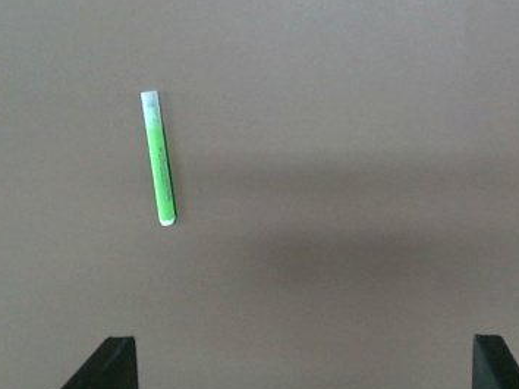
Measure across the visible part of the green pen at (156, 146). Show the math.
Physical size ≈ 13.2 cm
Edges: (149, 91), (168, 224)
Apparent size = √((168 − 149)² + (224 − 91)²) = 134 px
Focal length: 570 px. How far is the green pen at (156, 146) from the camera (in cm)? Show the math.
Depth = focal length × physical size ÷ apparent size = 570 × 13.2 ÷ 134 = 56.1 cm
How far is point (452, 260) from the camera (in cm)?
56.2
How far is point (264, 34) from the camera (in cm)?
53.3
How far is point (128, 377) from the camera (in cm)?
14.5
